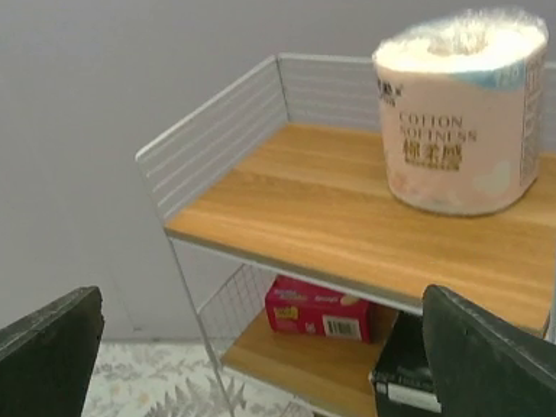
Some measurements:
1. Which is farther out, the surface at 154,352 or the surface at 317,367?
The surface at 154,352.
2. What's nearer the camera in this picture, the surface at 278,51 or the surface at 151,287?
The surface at 278,51.
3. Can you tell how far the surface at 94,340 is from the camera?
0.140 meters.
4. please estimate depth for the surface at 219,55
0.670 meters.
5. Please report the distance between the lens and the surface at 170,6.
0.646 meters.
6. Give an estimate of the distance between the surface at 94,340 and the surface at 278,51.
0.559 meters.
